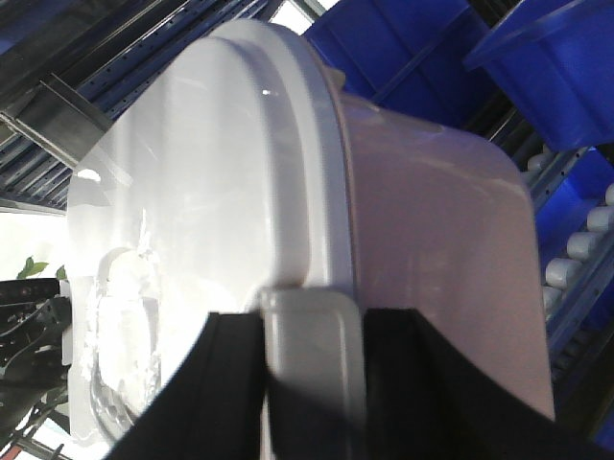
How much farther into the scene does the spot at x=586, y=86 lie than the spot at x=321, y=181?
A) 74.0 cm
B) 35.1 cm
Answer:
B)
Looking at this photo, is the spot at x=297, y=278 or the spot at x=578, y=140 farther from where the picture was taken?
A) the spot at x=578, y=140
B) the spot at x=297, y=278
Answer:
A)
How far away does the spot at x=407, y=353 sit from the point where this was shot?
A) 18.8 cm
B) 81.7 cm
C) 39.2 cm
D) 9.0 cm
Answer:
D)
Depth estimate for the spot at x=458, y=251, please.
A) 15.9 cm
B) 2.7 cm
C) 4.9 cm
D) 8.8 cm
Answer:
A)
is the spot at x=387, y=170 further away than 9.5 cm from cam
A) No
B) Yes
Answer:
B)
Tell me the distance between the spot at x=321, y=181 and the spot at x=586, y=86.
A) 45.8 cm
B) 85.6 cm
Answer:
A)
